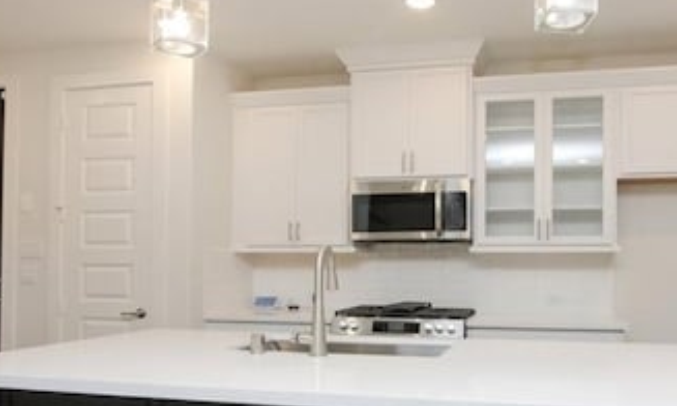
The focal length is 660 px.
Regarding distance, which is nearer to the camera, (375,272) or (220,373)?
(220,373)

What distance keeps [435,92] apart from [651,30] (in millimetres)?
1307

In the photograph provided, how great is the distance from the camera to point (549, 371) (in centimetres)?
180

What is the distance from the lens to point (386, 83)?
4253 millimetres

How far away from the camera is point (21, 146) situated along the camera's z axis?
4.61m

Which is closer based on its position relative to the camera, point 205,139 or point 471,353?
point 471,353

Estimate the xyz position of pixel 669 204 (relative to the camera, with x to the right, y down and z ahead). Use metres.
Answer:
(2.12, 0.01, 4.06)

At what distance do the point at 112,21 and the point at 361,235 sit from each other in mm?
1894

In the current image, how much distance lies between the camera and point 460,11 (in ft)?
12.1

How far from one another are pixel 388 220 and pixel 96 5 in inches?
79.0

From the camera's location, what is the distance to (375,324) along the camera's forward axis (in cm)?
386

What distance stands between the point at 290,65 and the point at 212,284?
162cm

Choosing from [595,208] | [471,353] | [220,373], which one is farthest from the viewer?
[595,208]

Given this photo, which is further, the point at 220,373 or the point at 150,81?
the point at 150,81

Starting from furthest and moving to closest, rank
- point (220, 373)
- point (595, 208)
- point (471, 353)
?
point (595, 208) → point (471, 353) → point (220, 373)

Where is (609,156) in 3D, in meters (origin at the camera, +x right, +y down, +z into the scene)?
(1.63, -0.28, 3.87)

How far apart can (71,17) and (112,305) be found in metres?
1.71

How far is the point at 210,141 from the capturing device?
443 centimetres

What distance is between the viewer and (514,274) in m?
4.27

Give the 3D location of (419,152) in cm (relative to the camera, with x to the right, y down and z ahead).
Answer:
(51, -31, 414)

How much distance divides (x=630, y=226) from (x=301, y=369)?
299cm

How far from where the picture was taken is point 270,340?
2459mm

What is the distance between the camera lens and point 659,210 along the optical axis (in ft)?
13.4
